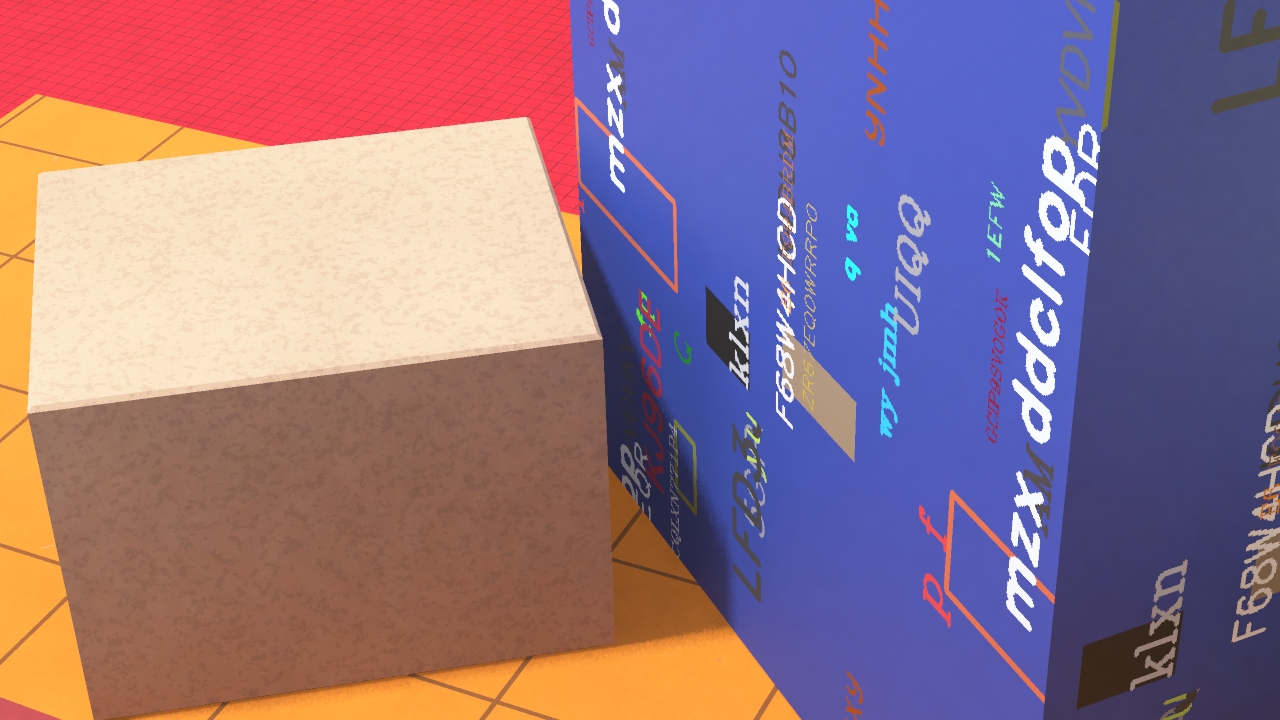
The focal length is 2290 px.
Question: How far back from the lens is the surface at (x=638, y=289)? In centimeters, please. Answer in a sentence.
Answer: It's 41.7 centimetres away.

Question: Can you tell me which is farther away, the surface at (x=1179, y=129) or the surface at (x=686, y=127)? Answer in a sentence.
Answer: The surface at (x=686, y=127) sits farther back.

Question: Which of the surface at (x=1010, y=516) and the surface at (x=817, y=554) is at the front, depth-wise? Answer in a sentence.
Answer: That would be the surface at (x=1010, y=516).

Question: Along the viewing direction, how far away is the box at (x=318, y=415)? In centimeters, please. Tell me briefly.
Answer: 37.5 centimetres or so.

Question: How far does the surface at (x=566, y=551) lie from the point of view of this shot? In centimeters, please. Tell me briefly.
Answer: Somewhere near 40.1 centimetres.

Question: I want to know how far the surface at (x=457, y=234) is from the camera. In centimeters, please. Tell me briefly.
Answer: 40.5 centimetres or so.

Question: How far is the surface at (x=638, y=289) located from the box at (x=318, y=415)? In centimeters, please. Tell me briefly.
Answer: Best guess: 7.0 centimetres.

